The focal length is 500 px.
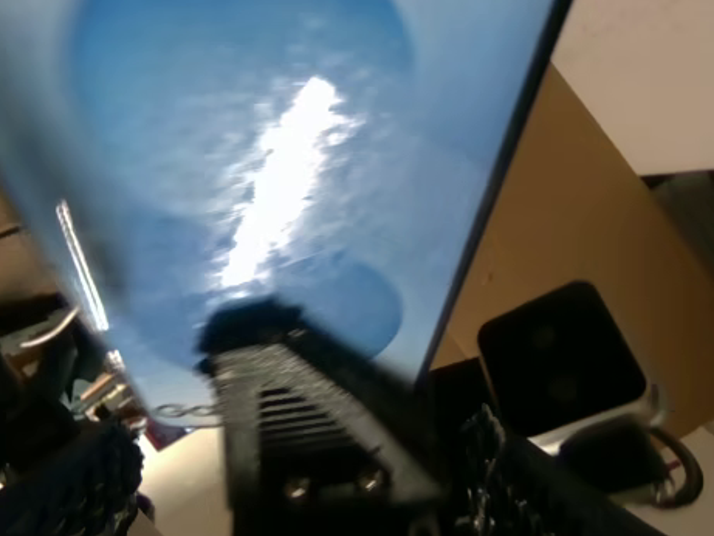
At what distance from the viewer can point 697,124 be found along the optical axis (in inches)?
25.93

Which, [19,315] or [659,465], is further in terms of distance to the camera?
[19,315]

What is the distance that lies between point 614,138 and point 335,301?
2.987 ft

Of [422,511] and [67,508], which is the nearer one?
[67,508]

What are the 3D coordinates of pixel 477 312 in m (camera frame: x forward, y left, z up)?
(0.931, -0.213, -0.079)

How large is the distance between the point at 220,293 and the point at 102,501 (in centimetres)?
4.2

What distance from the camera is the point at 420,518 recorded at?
129 millimetres

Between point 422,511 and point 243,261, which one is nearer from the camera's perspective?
point 243,261

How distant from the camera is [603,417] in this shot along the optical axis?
145 mm

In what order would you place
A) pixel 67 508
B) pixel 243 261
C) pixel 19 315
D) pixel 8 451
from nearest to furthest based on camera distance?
pixel 67 508 < pixel 243 261 < pixel 8 451 < pixel 19 315

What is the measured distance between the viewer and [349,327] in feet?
0.36

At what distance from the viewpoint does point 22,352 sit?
0.51 meters

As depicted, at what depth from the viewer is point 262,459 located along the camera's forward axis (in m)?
0.12

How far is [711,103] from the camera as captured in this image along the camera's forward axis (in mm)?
607

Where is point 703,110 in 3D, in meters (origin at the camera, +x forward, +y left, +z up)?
(0.631, -0.407, 0.186)

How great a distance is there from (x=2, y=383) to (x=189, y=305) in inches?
19.62

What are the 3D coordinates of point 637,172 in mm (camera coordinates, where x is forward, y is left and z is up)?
(876, -460, 158)

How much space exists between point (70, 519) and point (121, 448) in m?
0.02

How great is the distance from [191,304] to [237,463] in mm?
42

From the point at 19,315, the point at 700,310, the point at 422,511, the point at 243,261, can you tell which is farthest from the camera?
the point at 700,310

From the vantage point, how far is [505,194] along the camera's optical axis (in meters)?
0.91

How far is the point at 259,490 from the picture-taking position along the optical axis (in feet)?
0.40

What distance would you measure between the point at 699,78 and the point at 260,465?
0.68 metres
